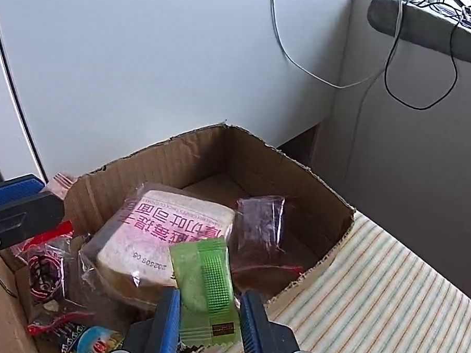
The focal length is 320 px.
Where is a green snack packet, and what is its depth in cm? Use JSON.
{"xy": [200, 265], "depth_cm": 12.9}
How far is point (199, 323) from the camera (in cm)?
12.1
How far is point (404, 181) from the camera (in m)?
0.59
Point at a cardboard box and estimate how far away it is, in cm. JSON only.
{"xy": [223, 164], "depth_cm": 33.7}
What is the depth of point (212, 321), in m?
0.12
